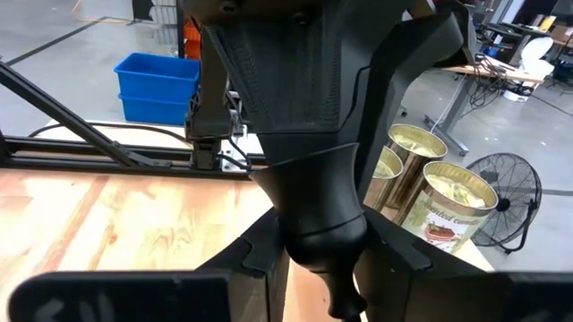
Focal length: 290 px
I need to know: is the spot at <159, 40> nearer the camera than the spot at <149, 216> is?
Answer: No
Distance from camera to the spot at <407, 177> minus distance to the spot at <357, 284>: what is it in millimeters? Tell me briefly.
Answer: Around 258 millimeters deeper.
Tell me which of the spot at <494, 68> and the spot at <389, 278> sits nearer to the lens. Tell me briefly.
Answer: Should be the spot at <389, 278>.
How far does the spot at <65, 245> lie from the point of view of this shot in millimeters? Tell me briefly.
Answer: 421 millimeters or so.
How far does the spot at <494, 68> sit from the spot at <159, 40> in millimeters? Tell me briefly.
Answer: Straight line: 2882 millimeters.
